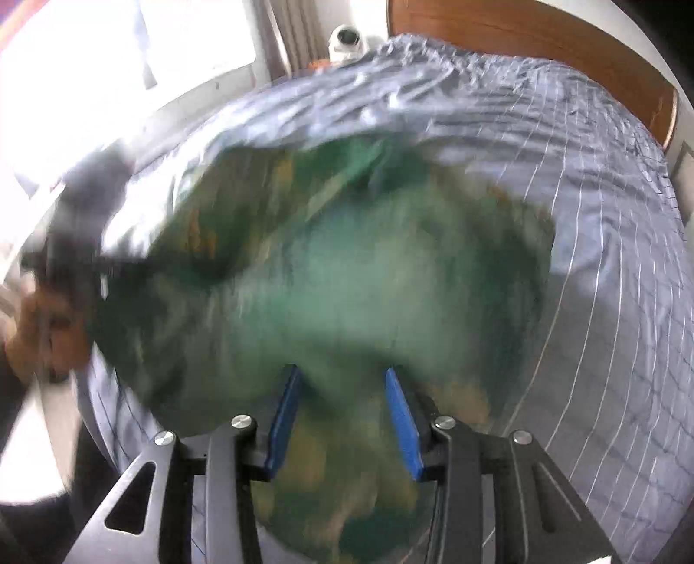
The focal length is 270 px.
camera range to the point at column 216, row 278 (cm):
17.1
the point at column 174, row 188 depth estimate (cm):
39.5
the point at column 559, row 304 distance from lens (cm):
19.4
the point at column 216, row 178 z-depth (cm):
17.7
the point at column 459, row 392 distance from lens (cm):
12.9
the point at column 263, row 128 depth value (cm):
46.6
